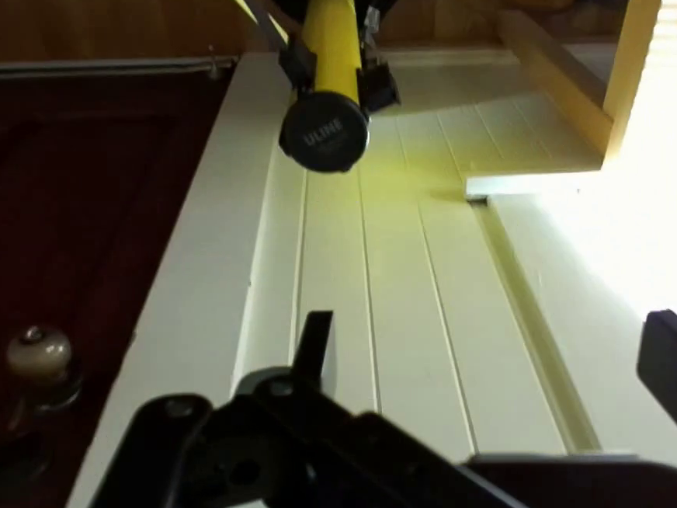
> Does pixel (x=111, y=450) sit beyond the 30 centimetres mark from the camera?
Yes
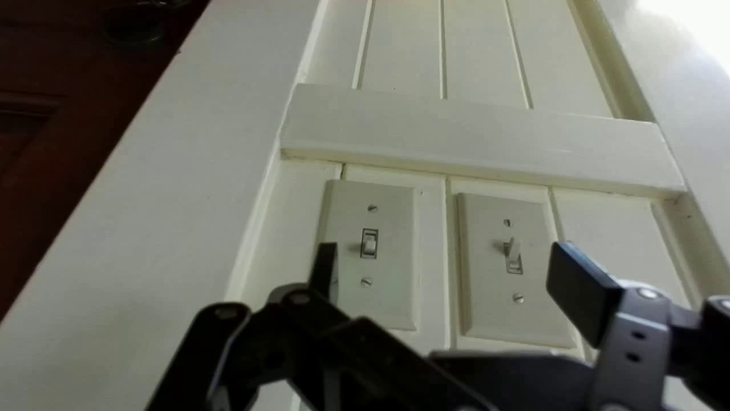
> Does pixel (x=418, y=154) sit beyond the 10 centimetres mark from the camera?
Yes
